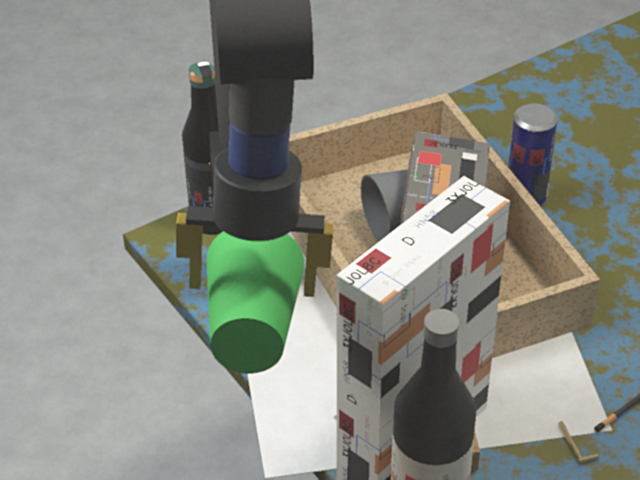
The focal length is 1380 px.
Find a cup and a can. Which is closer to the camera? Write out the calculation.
Cup: pixel (251, 300), depth ≈ 114.0 cm
Can: pixel (533, 148), depth ≈ 167.9 cm
Compare the depths: 114.0 < 167.9
Closer: cup
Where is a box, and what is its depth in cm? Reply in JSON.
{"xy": [394, 310], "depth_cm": 123.0}
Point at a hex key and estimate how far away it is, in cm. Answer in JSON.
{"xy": [574, 446], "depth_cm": 146.5}
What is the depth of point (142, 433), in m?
2.57
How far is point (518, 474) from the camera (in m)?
1.45
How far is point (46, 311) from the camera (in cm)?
280.4
